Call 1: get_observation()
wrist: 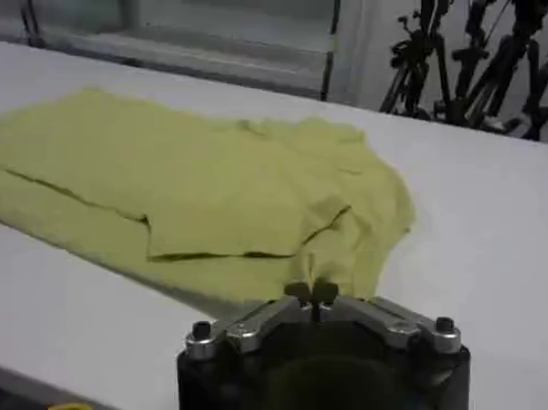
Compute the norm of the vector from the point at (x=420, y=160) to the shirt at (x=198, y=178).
29.5 cm.
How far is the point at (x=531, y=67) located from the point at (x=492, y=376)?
119.6 cm.
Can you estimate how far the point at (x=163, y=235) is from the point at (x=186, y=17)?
145.9 cm.
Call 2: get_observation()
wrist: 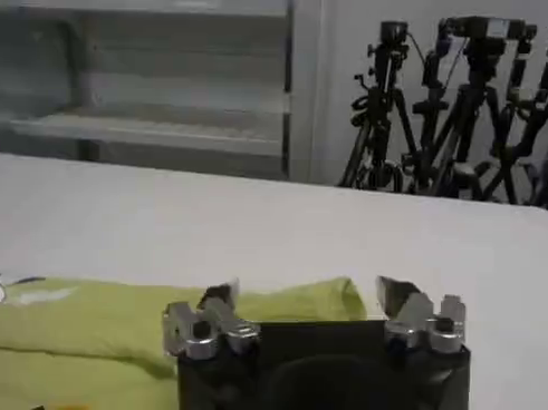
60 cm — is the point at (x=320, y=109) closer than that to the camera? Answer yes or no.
No.
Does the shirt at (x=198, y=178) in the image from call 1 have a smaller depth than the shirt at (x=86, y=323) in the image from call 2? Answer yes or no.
No.
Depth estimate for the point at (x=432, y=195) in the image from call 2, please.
108.8 cm.
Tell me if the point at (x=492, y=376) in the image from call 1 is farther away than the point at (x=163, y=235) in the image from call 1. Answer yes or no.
No.
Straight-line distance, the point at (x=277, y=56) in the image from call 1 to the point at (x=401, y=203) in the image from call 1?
109.7 cm.
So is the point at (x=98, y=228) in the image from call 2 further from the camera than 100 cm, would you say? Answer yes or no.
No.
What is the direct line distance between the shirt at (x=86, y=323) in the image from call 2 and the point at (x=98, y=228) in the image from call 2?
17.6 cm.
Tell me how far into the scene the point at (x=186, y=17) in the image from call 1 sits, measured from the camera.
151.8 cm.
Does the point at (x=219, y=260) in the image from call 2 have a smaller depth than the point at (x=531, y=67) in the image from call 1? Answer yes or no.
Yes.
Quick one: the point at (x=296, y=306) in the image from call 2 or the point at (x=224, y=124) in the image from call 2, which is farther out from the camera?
The point at (x=224, y=124) in the image from call 2.
